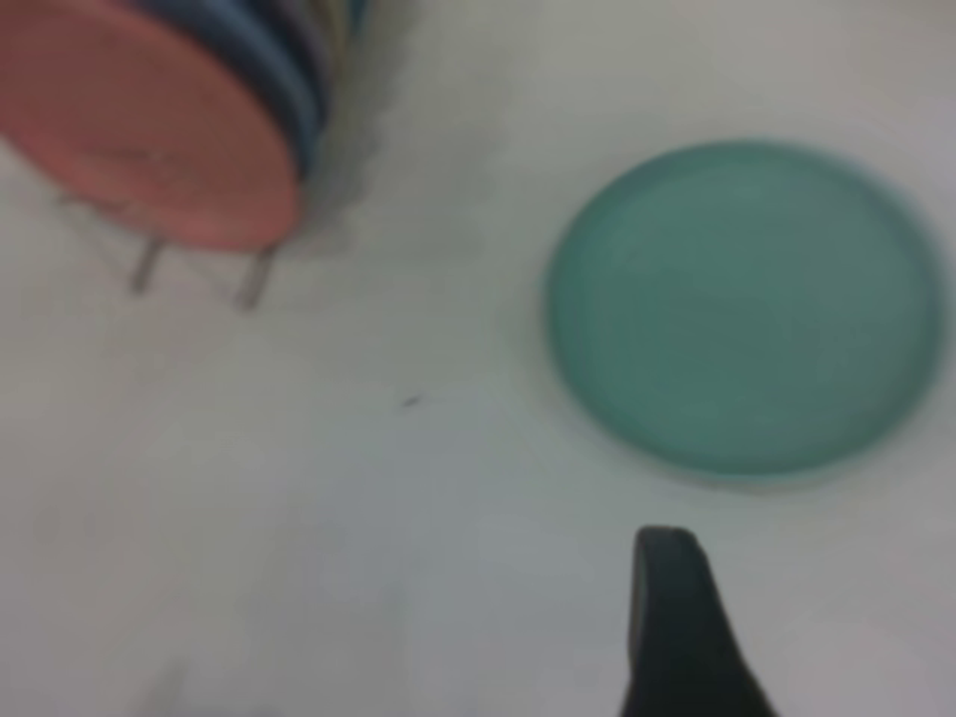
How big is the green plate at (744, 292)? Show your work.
Physical span ≈ 19.9 cm
Edge pixels: (548, 308), (943, 308)
Apparent span = 943 - 548 = 395 px
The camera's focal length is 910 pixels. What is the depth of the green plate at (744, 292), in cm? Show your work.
Depth = focal length · physical span / apparent span = 910 · 19.9 / 395 = 45.8 cm
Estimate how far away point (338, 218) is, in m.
0.59
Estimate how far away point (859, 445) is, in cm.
44.2
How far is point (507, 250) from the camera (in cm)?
55.0
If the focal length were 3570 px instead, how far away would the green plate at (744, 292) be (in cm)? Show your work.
Depth = focal length · physical span / apparent span = 3570 · 19.9 / 395 = 179.9 cm
